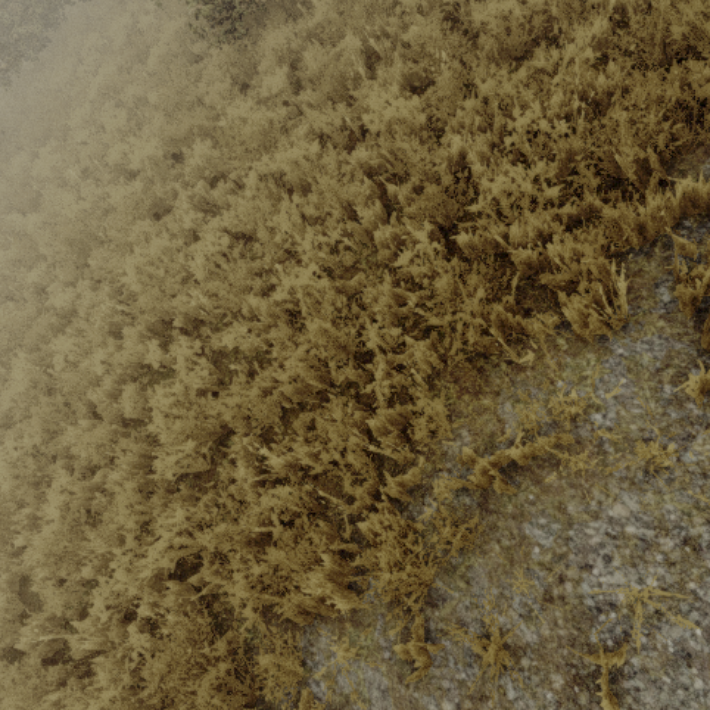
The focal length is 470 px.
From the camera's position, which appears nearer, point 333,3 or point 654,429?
point 654,429

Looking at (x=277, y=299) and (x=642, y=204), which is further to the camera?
(x=277, y=299)

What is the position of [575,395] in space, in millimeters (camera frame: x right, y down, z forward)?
(1455, 254, 3318)

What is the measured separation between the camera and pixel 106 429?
545cm

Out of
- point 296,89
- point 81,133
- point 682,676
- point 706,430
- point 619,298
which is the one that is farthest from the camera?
point 81,133

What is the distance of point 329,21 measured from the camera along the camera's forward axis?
671cm

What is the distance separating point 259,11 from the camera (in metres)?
7.98

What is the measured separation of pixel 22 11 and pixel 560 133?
49.0 feet

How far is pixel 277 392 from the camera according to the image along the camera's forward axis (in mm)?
4409

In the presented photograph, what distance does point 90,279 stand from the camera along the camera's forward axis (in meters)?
7.16

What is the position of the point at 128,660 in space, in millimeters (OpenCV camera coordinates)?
(-2058, 2742, 4332)

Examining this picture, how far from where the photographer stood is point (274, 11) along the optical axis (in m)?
7.59

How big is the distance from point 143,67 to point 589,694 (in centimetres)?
1203

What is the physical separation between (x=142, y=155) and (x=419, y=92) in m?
4.51

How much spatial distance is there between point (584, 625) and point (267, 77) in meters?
7.22

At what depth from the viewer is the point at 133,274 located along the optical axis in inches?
229

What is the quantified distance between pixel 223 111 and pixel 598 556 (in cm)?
703

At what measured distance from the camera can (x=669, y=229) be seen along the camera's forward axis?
3.34 m

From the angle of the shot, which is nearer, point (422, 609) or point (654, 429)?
point (654, 429)

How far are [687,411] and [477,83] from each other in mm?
3350

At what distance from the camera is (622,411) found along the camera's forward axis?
130 inches

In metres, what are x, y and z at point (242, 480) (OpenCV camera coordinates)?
(-1.06, 1.16, 4.42)

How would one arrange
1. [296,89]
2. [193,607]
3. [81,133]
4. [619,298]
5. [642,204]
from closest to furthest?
[619,298]
[642,204]
[193,607]
[296,89]
[81,133]
